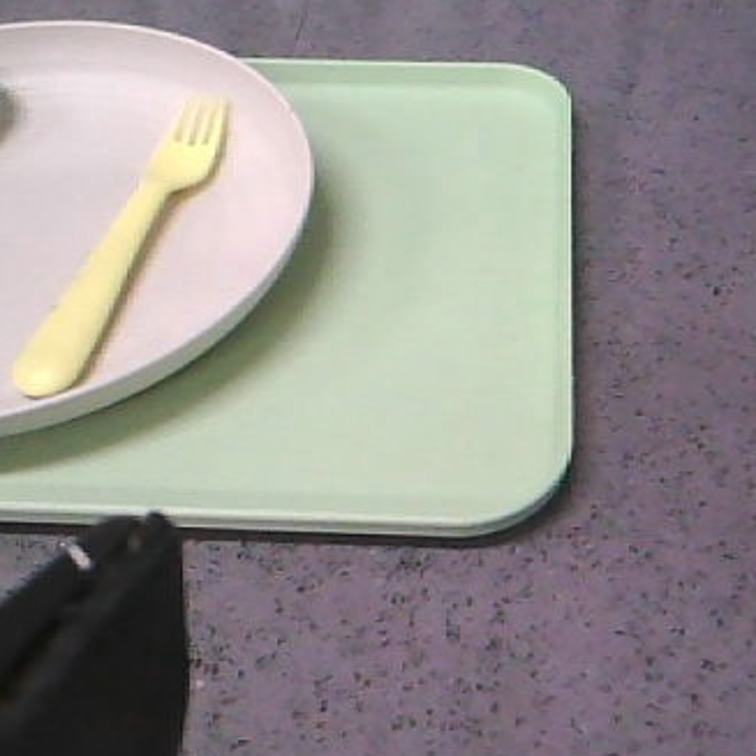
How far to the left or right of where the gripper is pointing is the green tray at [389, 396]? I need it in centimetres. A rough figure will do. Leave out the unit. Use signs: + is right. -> -3
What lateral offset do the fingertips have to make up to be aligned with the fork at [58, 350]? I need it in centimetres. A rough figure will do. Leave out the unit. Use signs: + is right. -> -15
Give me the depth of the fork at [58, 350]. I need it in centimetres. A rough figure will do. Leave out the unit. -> 39
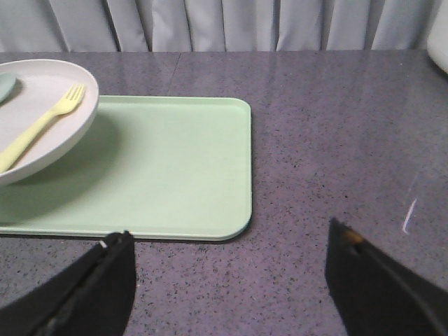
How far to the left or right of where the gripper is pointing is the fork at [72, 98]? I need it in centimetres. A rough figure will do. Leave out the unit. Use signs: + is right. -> -19
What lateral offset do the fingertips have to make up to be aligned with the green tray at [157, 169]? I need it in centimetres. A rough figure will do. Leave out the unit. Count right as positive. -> -8
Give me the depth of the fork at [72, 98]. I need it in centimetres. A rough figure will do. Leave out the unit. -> 44
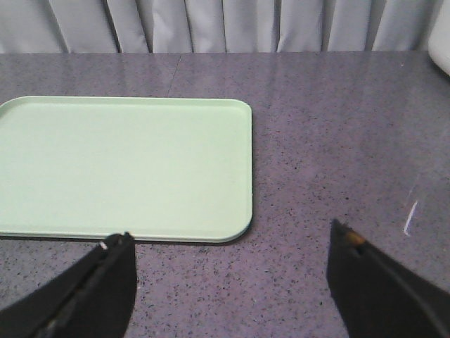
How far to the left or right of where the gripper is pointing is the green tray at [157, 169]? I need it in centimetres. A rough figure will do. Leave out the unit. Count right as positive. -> -8
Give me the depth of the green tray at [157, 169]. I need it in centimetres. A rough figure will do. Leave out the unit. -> 42
